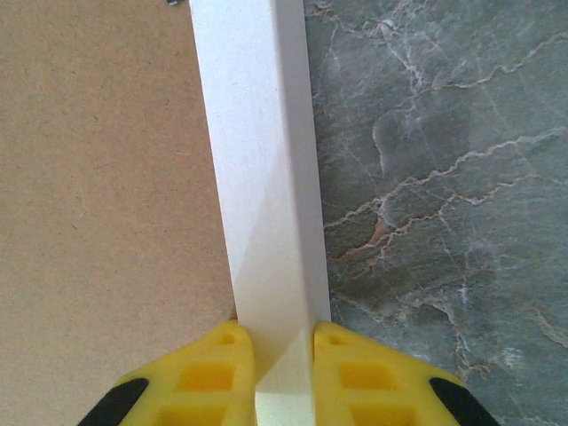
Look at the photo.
in-plane offset from the tool axis to the white strip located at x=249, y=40:
0.9 cm left, 7.3 cm up
